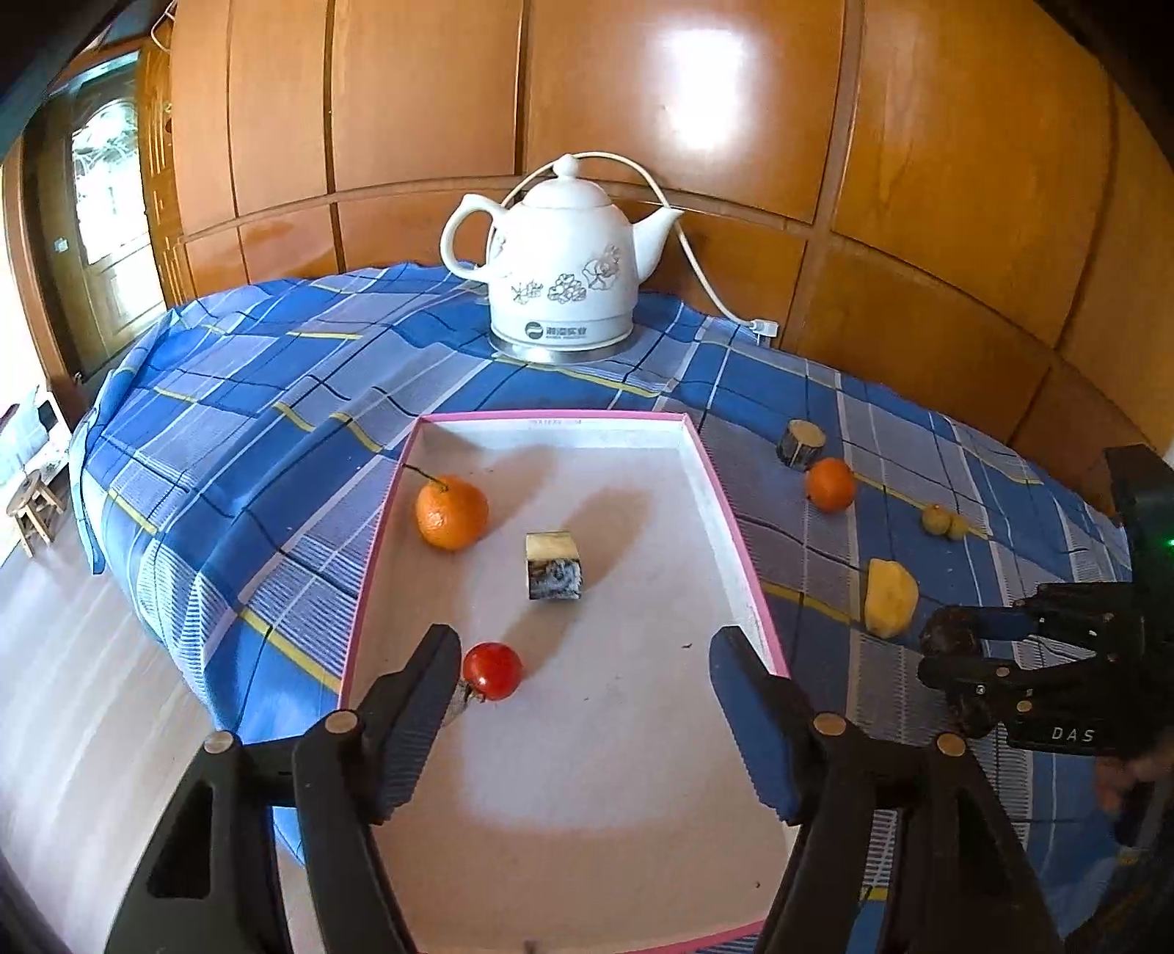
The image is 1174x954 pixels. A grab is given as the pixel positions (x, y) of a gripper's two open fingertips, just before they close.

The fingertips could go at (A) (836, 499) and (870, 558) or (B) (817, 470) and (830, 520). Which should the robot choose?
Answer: B

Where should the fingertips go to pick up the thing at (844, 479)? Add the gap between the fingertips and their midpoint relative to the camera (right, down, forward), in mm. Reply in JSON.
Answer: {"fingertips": [[783, 461], [864, 535]], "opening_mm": 84, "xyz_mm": [171, -12, 292]}

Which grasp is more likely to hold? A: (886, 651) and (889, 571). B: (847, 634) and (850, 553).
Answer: A

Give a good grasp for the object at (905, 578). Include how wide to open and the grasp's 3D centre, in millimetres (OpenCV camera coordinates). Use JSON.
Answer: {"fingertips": [[845, 565], [914, 642]], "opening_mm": 69, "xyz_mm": [182, 56, 231]}

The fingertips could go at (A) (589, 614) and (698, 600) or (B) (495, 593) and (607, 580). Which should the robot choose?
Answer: B

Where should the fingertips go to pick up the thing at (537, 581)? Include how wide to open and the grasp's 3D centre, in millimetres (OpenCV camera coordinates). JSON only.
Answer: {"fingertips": [[506, 583], [595, 578]], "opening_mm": 45, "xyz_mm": [-17, 35, 227]}

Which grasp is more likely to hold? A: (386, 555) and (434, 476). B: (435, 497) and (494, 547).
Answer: B

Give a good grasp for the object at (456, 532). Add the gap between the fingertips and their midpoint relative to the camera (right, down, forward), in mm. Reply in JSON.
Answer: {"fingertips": [[416, 571], [489, 489]], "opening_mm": 71, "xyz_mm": [-72, 8, 245]}

